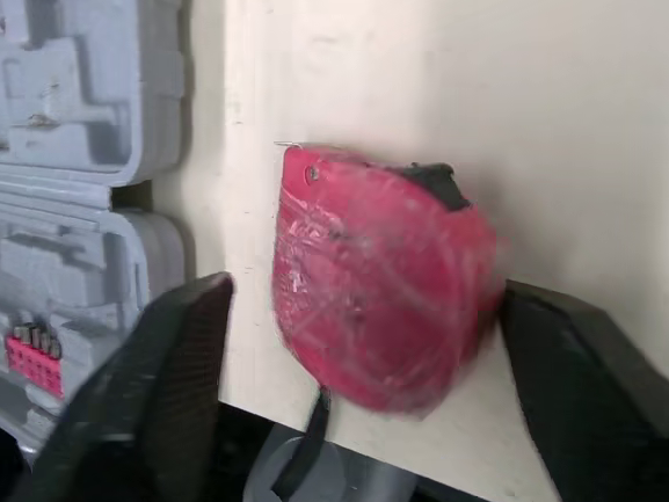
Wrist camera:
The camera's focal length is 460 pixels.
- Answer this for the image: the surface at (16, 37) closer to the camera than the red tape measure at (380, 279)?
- nope
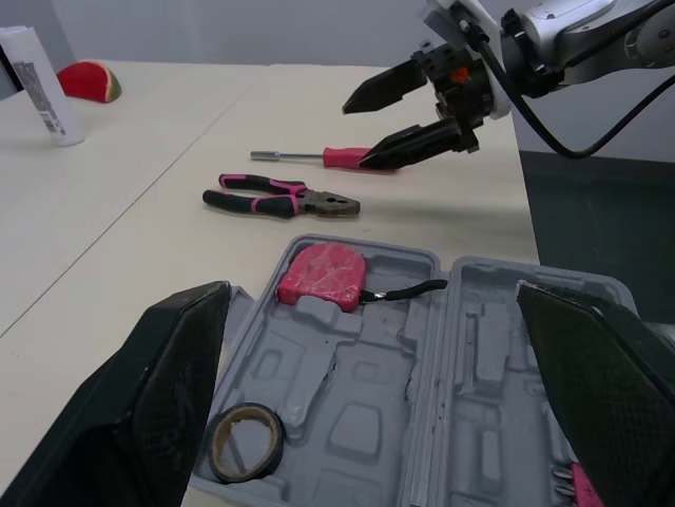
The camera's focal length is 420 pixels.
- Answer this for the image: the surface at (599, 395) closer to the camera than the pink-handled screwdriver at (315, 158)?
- yep
